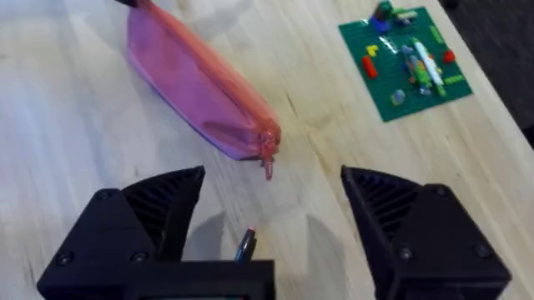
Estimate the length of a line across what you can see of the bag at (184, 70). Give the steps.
Physical size ~ 22.7 cm
Endpoints: (128, 19), (273, 153)
Size in the image = sqrt((273 - 128)**2 + (153 - 19)**2) = 197 px
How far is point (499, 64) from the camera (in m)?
1.628
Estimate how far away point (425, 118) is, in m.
0.435
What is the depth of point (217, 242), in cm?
34.6
